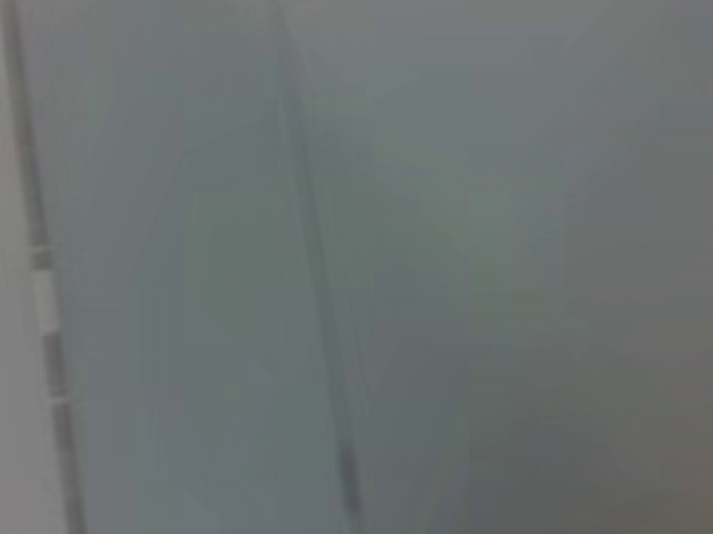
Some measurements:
1. What is the depth value of point <680, 368>, in cm?
49.7 centimetres, roughly.
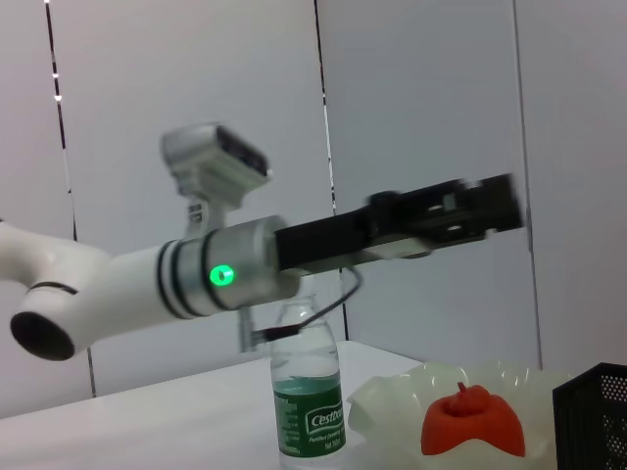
2. What is the depth value of the bottle @ <311, 397>, in cm?
50.3 centimetres, roughly.
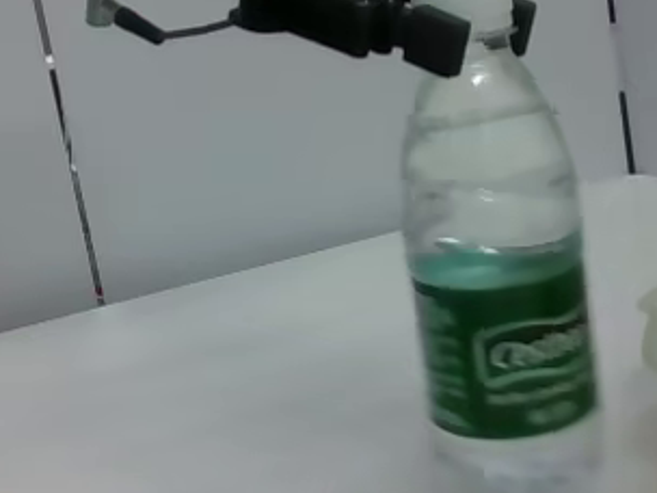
3. What is the depth value of the bottle @ <500, 299>, in cm?
44.3 centimetres, roughly.
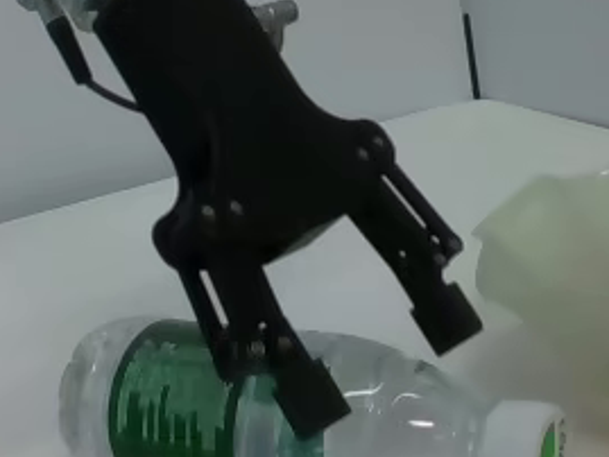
4. What is the depth value of the bottle @ <284, 437>, in cm?
44.1 centimetres, roughly.
